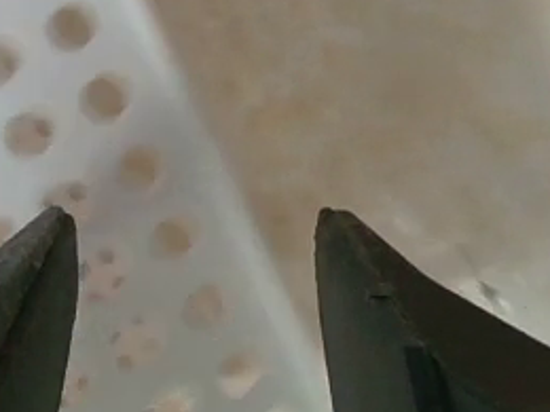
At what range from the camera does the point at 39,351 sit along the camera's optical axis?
112 millimetres

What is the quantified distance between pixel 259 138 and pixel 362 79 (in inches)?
1.96

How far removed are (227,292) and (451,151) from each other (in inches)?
3.59

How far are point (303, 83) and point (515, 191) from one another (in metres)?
0.077

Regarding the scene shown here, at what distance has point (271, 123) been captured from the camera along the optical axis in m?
0.296

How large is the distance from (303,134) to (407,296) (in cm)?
19.2

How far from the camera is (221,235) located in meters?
0.219

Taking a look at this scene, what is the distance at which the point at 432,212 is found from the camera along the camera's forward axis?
10.95 inches

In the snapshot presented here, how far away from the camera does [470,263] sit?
0.917ft

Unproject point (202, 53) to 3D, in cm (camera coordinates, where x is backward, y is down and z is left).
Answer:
(-29.9, -5.6, 2.7)

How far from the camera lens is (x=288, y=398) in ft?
0.751

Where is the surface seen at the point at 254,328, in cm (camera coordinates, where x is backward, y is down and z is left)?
(-22.4, 3.2, 0.6)

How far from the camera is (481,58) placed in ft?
0.810

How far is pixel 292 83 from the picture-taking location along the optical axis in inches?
11.21

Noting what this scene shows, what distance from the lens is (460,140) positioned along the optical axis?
26.2 cm

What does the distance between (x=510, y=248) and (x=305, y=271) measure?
0.080 meters

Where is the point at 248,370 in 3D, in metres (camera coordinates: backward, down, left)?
(-0.223, 0.043, 0.007)
